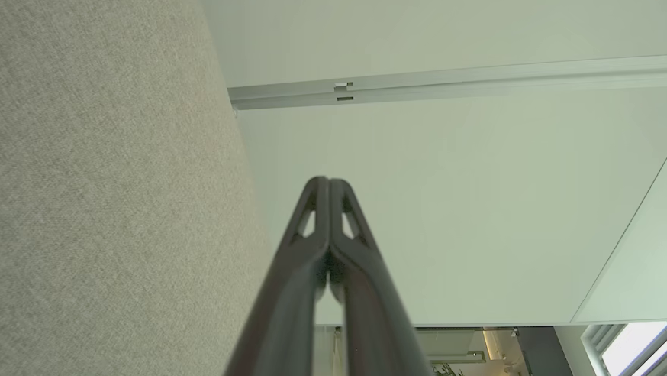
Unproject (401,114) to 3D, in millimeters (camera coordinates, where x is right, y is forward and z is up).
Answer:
(142, 780, 156)

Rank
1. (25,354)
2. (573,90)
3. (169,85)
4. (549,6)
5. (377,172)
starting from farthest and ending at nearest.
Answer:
1. (377,172)
2. (573,90)
3. (549,6)
4. (169,85)
5. (25,354)

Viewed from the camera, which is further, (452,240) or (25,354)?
(452,240)

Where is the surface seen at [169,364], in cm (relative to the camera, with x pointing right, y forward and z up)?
(-10.6, 23.7, -11.3)

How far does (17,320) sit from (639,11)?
0.87m

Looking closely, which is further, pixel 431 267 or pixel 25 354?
pixel 431 267

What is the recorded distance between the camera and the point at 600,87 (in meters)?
0.71

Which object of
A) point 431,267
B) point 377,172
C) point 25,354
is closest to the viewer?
point 25,354

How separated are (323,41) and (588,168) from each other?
2.159ft

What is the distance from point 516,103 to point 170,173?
2.349 feet

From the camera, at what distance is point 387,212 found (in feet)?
3.21

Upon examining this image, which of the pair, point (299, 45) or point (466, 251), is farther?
point (466, 251)

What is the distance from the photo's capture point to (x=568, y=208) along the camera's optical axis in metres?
0.93

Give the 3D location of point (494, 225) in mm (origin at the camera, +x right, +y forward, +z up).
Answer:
(418, 991, -97)

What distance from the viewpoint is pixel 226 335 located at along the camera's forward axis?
32.3 cm

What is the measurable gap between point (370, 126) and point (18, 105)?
27.91 inches

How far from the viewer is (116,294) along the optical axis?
188mm

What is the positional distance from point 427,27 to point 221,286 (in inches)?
22.03

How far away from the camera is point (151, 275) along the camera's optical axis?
21.6 cm

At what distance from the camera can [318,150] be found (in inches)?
33.70

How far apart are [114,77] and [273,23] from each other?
0.52m

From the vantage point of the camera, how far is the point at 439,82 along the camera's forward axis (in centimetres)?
72.1

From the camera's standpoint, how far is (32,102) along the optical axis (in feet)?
0.45
